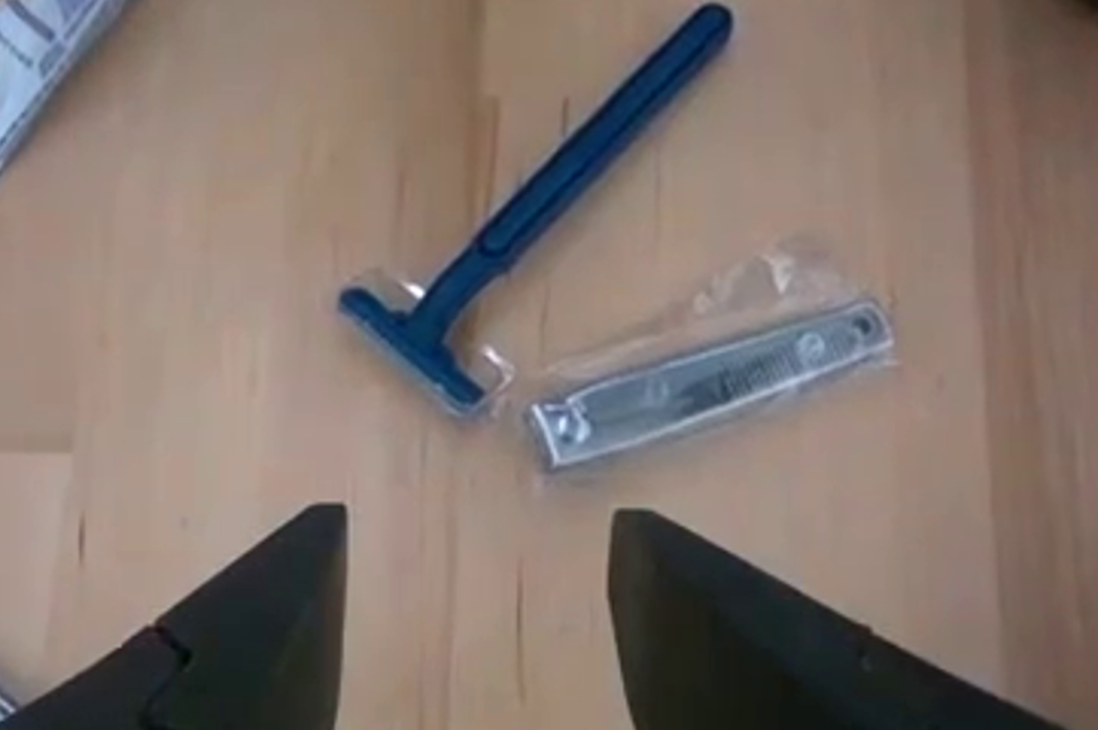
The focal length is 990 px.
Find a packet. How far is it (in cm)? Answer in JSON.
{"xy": [713, 381], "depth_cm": 20.6}
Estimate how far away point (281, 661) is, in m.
0.07
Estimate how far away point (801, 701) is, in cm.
6.5
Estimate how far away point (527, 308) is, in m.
0.22
